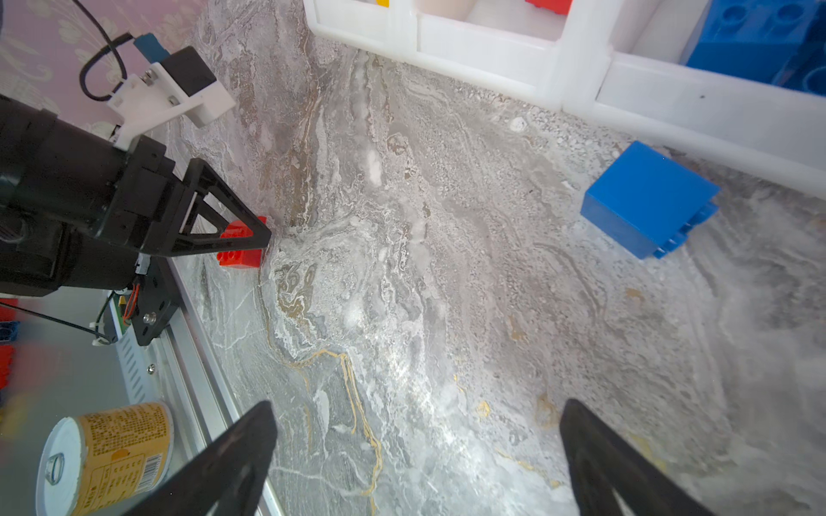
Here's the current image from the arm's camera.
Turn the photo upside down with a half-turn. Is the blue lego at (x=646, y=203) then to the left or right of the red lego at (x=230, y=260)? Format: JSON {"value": "left"}
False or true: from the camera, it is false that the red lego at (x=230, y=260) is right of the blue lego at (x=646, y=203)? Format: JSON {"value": "true"}
